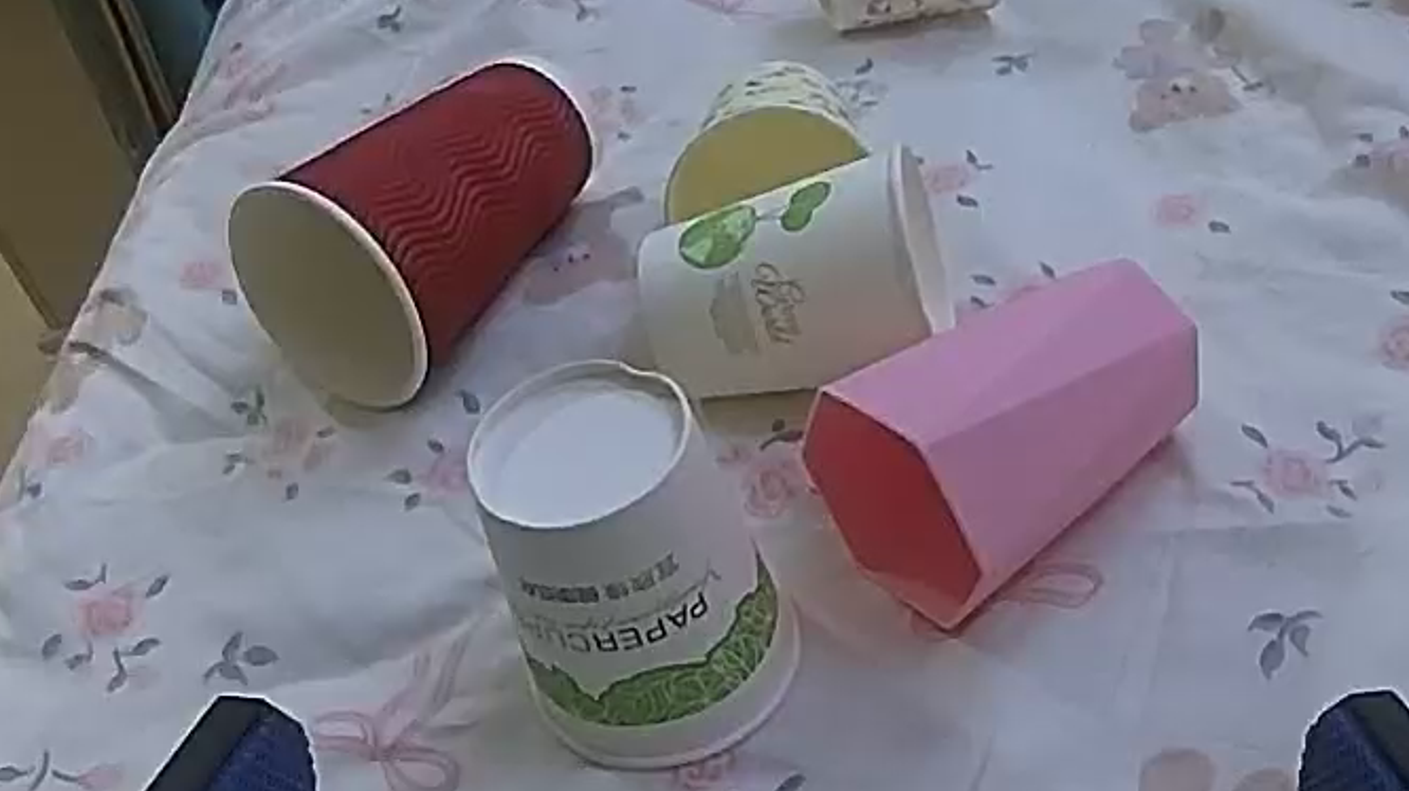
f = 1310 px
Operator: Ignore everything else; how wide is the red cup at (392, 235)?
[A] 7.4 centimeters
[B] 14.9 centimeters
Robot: A
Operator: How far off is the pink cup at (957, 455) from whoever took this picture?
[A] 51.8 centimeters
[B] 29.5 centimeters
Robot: B
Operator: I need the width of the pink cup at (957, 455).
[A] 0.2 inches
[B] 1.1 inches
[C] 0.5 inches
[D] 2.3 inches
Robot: D
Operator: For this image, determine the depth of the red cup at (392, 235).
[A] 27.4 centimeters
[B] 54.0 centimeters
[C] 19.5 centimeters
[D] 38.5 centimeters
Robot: D
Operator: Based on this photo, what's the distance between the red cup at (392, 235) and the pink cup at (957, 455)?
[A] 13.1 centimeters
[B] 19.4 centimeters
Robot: B
